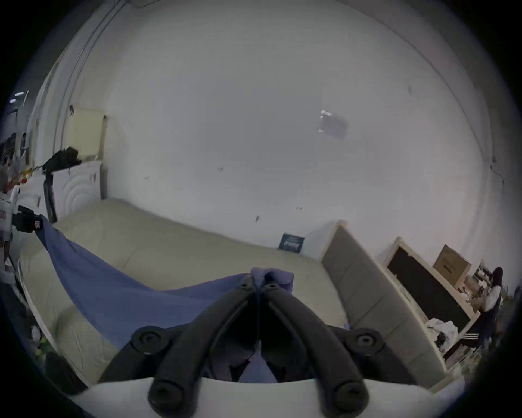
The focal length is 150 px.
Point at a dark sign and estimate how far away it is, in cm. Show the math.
Position in the image: (290, 242)
Endpoints: (280, 240), (302, 246)
Size in pixels = sqrt((302 - 280)**2 + (246 - 240)**2) = 23 px
Real size ~ 18.5 cm
Distance from the camera = focal length * real size / size in pixels = 150 * 18.5 / 23 = 120.7 cm
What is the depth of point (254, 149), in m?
0.975
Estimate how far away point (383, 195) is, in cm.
103.9
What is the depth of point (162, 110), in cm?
86.8
